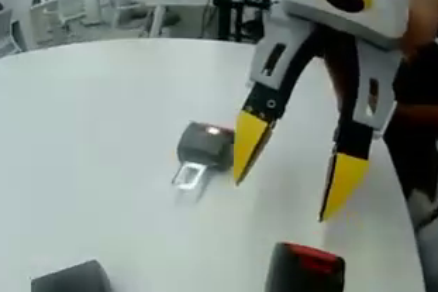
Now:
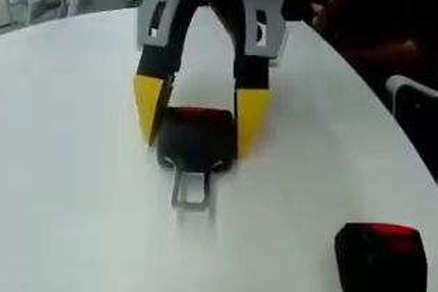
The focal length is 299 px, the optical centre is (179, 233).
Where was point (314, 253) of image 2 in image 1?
[255, 263]
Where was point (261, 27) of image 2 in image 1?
moved
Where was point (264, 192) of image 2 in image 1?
[233, 211]
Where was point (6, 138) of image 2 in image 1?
[63, 137]
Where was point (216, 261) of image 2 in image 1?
[175, 251]
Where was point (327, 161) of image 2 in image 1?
[302, 197]
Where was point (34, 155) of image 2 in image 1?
[80, 154]
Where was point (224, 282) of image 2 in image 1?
[175, 266]
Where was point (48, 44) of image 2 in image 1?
[117, 61]
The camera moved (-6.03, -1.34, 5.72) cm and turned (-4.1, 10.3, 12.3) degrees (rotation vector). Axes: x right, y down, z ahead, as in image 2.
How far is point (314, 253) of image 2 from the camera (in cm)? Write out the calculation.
In image 1: (255, 263)
Lens distortion: too large to triangulate
Depth by eye ≈ 16.0 cm
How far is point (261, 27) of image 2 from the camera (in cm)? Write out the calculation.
In image 1: it moved, so can't triangulate
Depth by eye ≈ 15.7 cm
